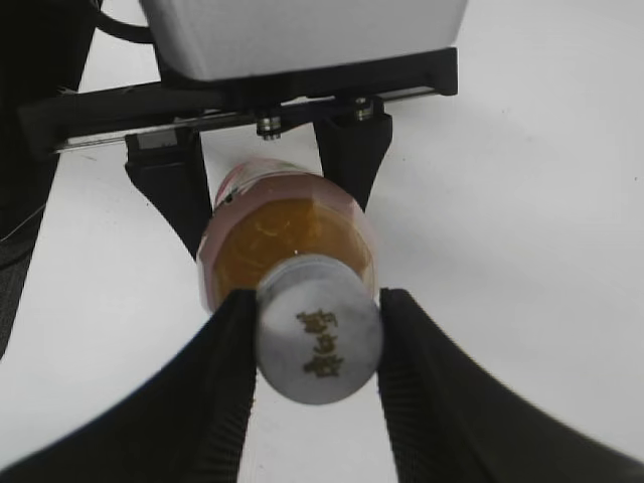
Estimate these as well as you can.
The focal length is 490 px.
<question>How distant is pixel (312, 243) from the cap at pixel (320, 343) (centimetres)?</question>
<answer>roughly 4.2 centimetres</answer>
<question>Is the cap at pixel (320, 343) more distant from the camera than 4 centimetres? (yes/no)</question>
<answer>yes</answer>
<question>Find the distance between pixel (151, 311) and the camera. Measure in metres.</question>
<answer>roughly 0.317 metres</answer>
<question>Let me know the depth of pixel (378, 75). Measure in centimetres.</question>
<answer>roughly 18.2 centimetres</answer>
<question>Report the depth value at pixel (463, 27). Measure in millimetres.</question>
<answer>roughly 327 millimetres</answer>
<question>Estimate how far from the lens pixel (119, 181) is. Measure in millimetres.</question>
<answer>roughly 304 millimetres</answer>
